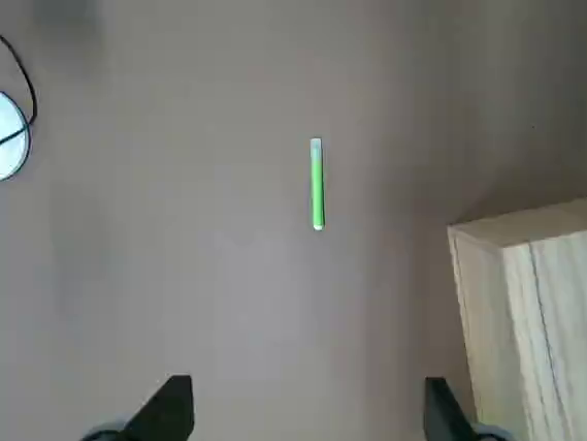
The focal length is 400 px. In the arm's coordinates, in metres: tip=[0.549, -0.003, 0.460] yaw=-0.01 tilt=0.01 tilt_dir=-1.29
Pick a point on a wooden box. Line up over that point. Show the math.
Wooden box: at (558, 281)
Spot straight below the gripper: (330, 245)
Offset right in the picture ~ 0.239 m
Offset up in the picture ~ -0.015 m
Picture right, in the arm's axes = (cos(yaw), sin(yaw)) = (cos(-0.01), sin(-0.01)) = (1.000, -0.010)
Picture up, in the arm's axes = (-sin(yaw), cos(yaw)) = (0.010, 1.000)
Move = offset right * picture right + offset up * picture up = 0.239 * (1.000, -0.010) + (-0.015) * (0.010, 1.000) = (0.239, -0.017) m
Goal = tip + move = (0.549, -0.003) + (0.239, -0.017) = (0.788, -0.020) m
Length of the move = sqrt(0.239**2 + (-0.017)**2) = 0.240 m
Lined up already (within 0.02 m)? 0.240 >= 0.02, so no
